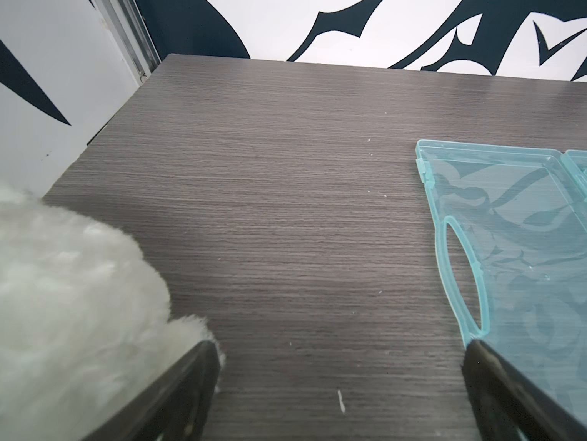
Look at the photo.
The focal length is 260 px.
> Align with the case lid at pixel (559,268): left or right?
right
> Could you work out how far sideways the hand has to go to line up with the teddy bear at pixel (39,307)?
left: 9.0 centimetres
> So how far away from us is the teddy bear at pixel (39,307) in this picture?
approximately 7.9 centimetres
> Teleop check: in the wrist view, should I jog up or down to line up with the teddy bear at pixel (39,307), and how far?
up: 2.8 centimetres
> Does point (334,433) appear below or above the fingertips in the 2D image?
below
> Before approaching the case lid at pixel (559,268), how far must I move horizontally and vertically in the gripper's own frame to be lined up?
right: 17.0 centimetres, down: 3.5 centimetres
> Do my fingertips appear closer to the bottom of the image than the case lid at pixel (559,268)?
yes
